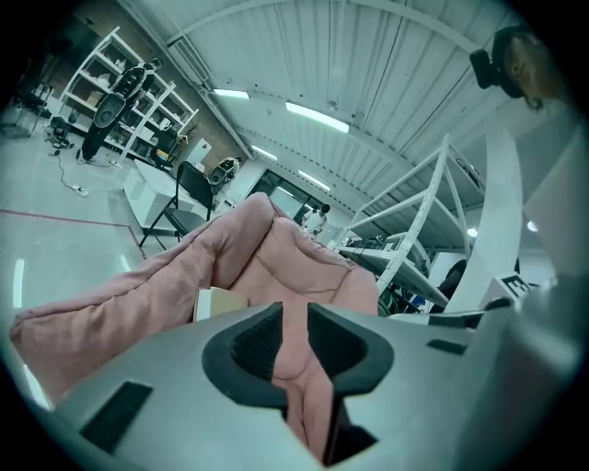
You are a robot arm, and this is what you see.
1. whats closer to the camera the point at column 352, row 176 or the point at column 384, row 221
From the camera's viewpoint, the closer of the point at column 352, row 176 and the point at column 384, row 221 is the point at column 384, row 221.
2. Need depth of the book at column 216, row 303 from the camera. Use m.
Along the camera's viewing axis, the book at column 216, row 303 is 0.26m out.
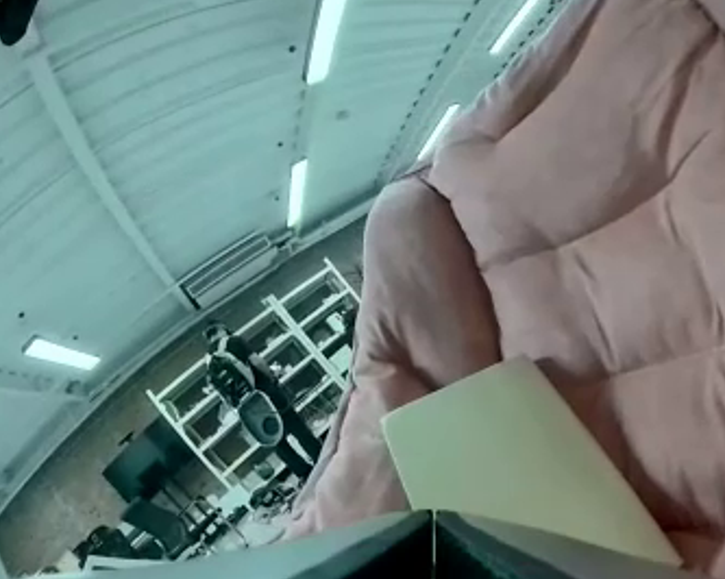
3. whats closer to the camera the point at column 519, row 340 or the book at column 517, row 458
From the camera's viewpoint, the closer of the point at column 519, row 340 and the book at column 517, row 458 is the book at column 517, row 458.
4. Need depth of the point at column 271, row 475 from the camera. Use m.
Along the camera's viewing axis, the point at column 271, row 475 is 4.04m out.
